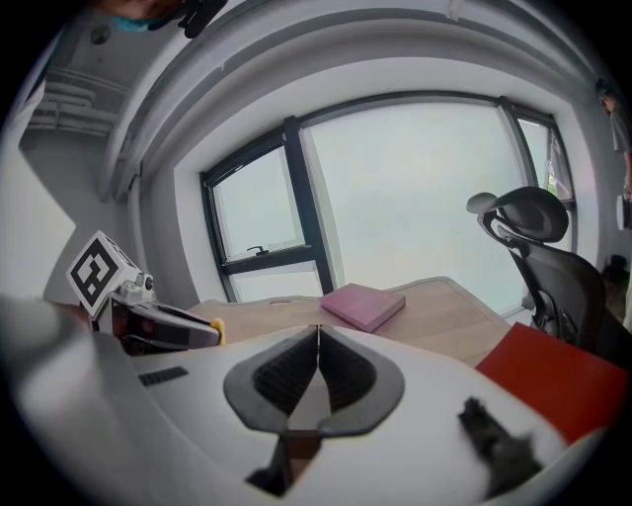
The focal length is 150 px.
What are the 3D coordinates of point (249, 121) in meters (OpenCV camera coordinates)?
(-0.432, -0.821, 0.697)

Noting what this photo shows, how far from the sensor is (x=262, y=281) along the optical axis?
3.724 feet

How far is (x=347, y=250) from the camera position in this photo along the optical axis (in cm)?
93.5

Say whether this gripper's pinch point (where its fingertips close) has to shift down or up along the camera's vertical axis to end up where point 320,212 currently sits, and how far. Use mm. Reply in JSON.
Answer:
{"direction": "up", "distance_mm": 295}

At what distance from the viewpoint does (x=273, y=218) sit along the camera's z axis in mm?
1031

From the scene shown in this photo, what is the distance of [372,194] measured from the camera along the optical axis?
83.0 cm

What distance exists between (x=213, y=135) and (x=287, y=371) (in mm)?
1237

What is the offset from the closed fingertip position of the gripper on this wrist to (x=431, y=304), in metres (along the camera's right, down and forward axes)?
(0.316, 0.090, 0.235)

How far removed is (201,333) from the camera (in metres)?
0.127

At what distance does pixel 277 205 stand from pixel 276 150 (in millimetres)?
393

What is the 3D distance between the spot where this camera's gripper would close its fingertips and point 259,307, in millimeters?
610

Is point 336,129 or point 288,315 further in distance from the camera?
point 336,129

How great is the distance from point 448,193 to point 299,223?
3.198ft

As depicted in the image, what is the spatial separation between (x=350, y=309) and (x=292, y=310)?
23.9cm

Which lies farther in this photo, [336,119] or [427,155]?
[336,119]

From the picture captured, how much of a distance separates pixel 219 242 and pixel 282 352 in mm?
1363

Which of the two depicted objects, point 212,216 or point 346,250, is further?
point 212,216

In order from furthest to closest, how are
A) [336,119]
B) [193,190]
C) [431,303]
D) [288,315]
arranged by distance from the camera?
1. [193,190]
2. [336,119]
3. [288,315]
4. [431,303]

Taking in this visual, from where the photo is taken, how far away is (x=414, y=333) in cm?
27.0

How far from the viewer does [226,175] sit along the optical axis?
100.5 centimetres

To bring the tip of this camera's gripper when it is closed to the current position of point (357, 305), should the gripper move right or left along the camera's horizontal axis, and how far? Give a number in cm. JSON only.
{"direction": "right", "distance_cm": 11.8}

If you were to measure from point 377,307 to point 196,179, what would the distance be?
159.0cm

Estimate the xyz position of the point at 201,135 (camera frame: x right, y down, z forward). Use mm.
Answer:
(-776, -778, 682)

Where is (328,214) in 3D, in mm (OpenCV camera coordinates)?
(60, -239, 918)

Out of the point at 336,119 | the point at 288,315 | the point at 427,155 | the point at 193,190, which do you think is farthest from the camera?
the point at 193,190

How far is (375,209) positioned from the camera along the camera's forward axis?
84.1 centimetres

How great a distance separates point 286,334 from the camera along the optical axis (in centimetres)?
8.9
